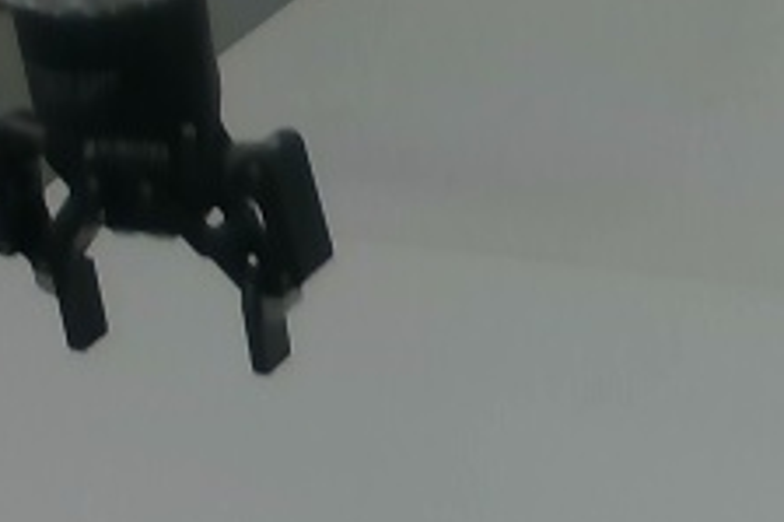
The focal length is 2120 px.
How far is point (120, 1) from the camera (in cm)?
80.7
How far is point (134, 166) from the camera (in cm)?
85.6
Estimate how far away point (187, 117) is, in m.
0.832
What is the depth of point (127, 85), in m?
0.814
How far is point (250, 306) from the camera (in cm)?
86.8
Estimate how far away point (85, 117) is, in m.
0.820
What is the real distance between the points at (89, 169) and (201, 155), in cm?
5.1
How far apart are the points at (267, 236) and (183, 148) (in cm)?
4.8
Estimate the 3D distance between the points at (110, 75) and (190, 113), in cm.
3.7
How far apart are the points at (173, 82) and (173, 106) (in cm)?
1.0
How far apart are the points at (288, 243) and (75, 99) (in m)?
0.099
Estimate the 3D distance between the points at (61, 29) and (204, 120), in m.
0.066
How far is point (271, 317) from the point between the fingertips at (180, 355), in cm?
6.1
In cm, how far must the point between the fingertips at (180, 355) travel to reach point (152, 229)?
6.7
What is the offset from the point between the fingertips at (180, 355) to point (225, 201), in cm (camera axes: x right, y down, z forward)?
2.5, -6.3, -3.5
